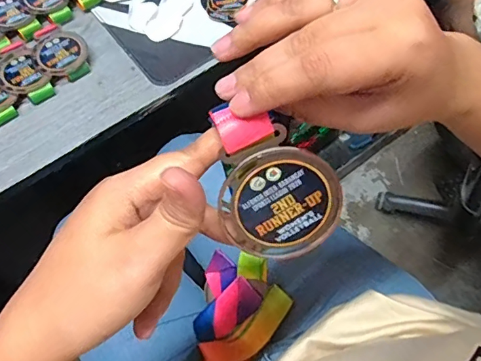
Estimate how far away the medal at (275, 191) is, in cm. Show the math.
Edges: (267, 114), (267, 258)
Actual size: about 7.3 cm
Size in pixels = 258 - 114 = 144 px
Focal length: about 470 px
Depth = focal length * actual size / size in pixels = 470 * 7.3 / 144 = 23.8 cm
